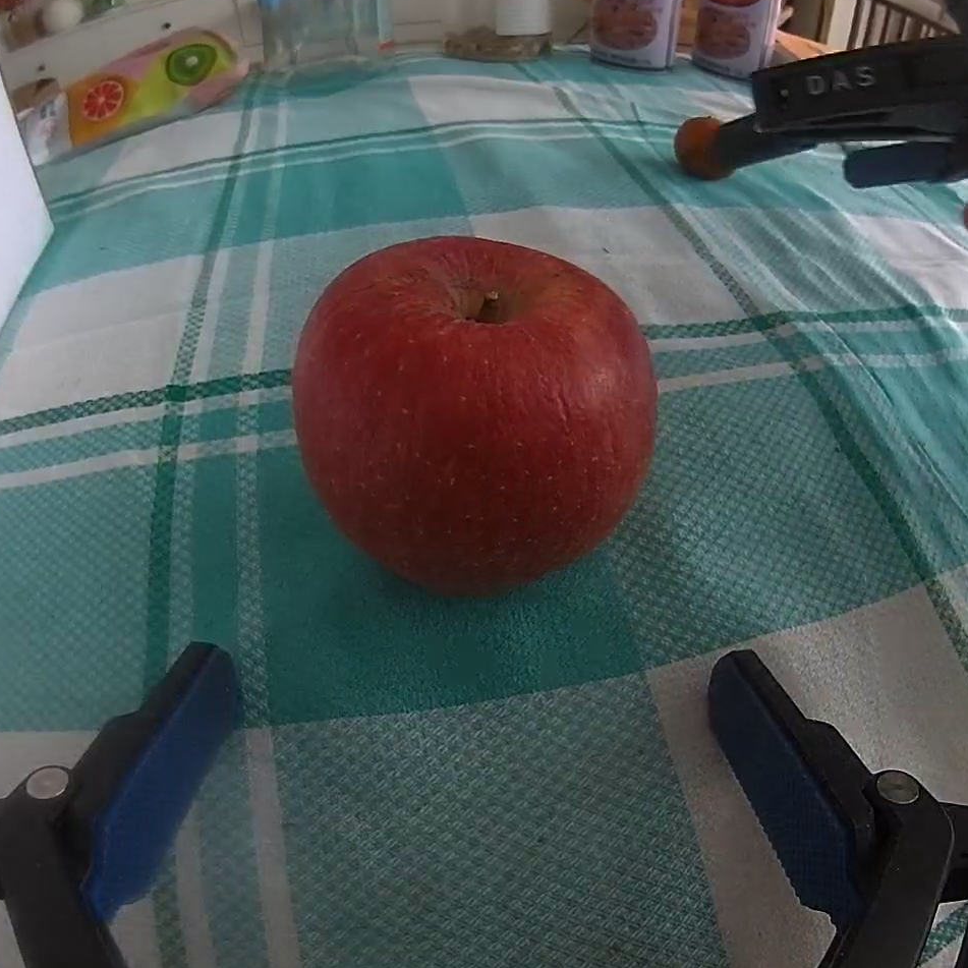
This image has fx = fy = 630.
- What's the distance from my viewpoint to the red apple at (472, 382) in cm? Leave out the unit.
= 9.0
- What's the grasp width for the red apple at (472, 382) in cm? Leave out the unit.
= 6.1
